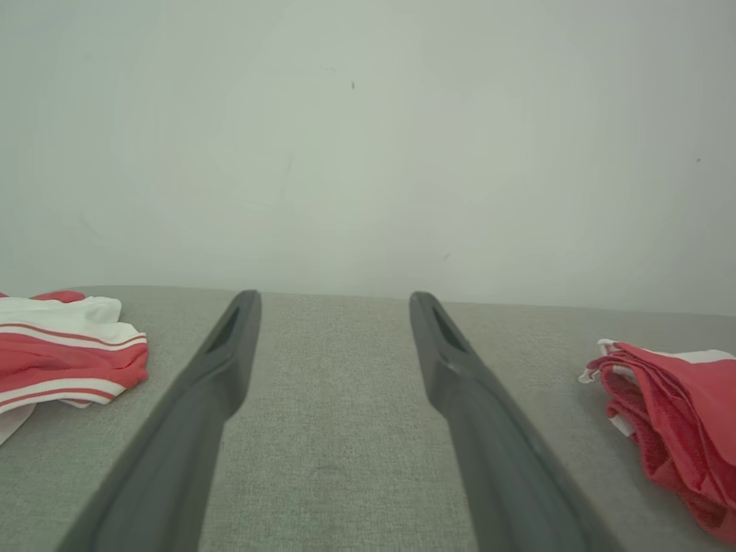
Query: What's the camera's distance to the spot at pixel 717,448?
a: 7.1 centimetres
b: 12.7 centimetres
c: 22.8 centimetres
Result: c
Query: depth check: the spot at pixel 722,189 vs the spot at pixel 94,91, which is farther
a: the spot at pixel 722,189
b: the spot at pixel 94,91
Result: a
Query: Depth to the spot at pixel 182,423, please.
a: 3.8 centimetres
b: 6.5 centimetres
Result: b
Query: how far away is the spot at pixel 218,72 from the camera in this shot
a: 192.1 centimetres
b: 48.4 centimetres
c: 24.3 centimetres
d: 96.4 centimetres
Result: b
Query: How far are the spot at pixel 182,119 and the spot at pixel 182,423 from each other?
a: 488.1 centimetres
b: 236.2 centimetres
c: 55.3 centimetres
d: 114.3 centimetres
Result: c
